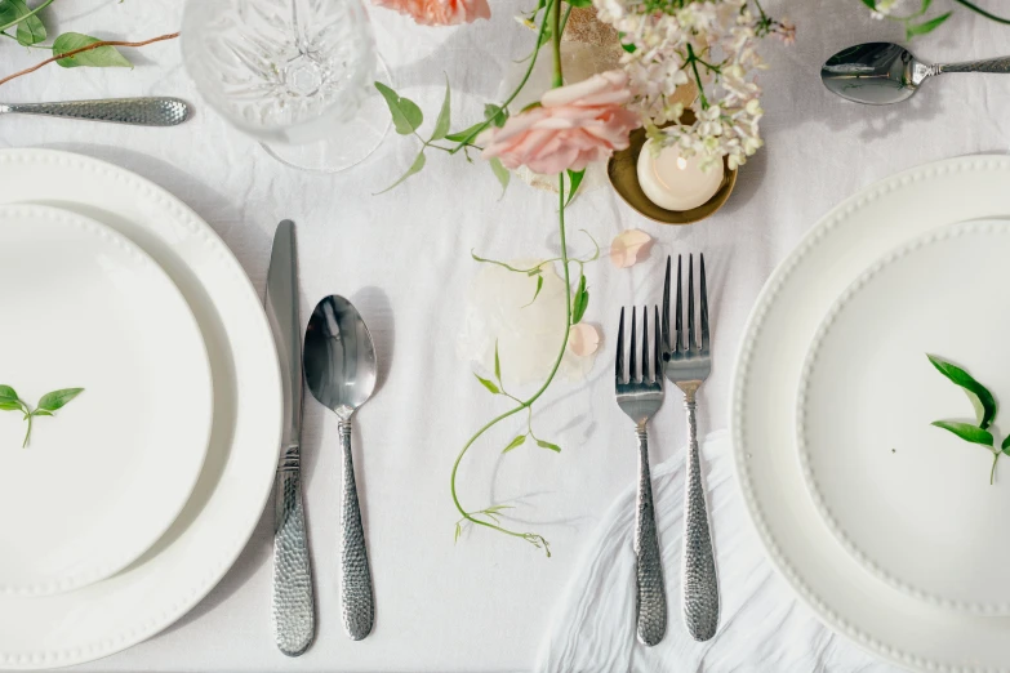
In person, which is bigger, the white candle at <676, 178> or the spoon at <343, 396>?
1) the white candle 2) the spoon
2) the spoon
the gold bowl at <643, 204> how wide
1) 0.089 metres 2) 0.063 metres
2) 0.063 metres
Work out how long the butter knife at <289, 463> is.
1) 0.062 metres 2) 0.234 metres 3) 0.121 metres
2) 0.234 metres
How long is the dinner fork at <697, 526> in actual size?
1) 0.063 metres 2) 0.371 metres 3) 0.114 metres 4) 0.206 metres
4) 0.206 metres
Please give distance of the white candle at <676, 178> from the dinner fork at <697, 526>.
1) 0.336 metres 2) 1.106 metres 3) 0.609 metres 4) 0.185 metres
4) 0.185 metres
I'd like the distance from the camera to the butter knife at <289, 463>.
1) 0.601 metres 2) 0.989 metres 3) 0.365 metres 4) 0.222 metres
1) 0.601 metres
